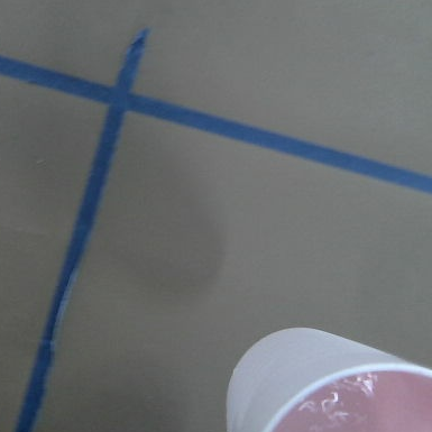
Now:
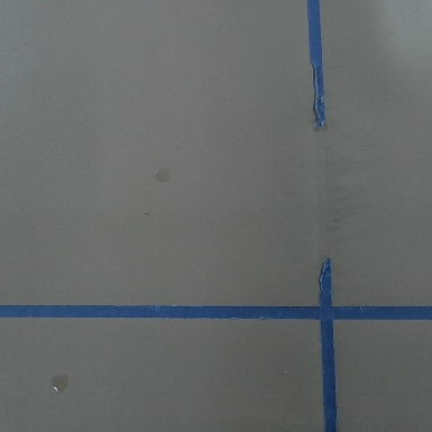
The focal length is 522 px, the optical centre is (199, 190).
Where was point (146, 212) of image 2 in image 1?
out of view
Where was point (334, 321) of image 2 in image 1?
[127, 112]
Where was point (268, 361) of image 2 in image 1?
[20, 141]
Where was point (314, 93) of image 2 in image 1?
out of view
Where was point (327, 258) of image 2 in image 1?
[144, 28]
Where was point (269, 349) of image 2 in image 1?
[26, 125]
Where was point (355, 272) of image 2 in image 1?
[173, 57]
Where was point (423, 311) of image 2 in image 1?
[242, 131]
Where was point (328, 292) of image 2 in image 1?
[131, 72]
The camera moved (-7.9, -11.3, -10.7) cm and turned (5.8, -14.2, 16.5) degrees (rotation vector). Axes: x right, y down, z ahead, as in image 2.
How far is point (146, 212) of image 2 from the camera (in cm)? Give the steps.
Same point in image 1: out of view, so can't triangulate
Estimated depth ≈ 43.6 cm
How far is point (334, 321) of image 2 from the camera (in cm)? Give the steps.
Same point in image 1: (127, 112)
Lens distortion: small
Corrected for the turn = (127, 112) rotated by (-5.8, 14.2, -16.5) degrees = (244, 170)
Disparity in y = 170 - 321 = -151 px
Pixels from centre = 170 - 190 = -20 px
Depth = (focal length * move down - pixels from centre * move ahead) / disparity = (522 * (-11.3) - (-20) * (-10.7)) / (-151) = (-5898.6 - 214) / (-151) = -6112.6 / (-151) = 40.5 cm
